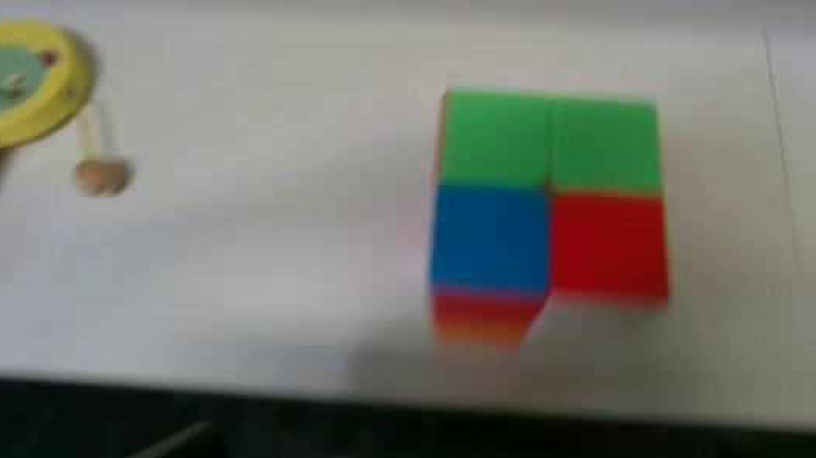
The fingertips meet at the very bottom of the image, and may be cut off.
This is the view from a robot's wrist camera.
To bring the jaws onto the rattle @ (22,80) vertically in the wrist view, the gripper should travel 0.054m up.
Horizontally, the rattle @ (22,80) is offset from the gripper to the left.
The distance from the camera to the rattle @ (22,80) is 0.169m.
